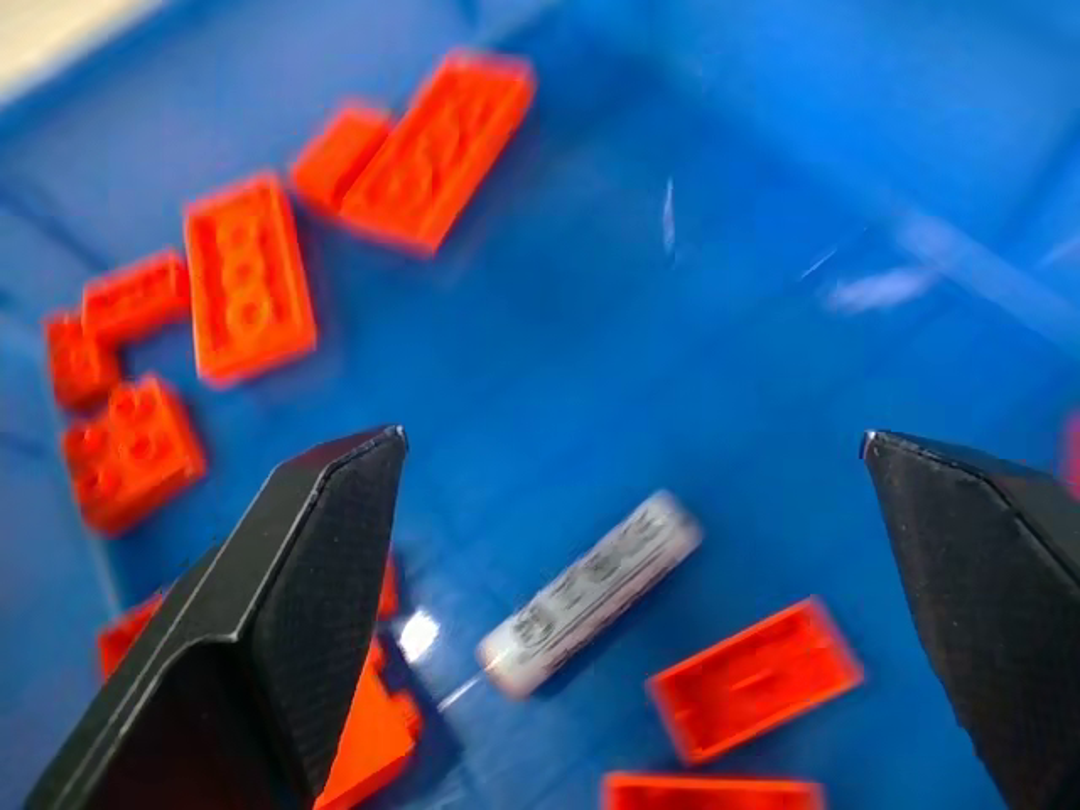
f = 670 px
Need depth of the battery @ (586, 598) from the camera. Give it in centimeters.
13.1 cm
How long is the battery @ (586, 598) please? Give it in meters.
0.052 m
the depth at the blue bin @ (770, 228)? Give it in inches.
6.6 in
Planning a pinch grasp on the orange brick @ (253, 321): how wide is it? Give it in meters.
0.031 m
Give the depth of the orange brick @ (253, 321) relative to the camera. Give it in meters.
0.179 m
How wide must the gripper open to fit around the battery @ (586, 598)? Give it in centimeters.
1.3 cm
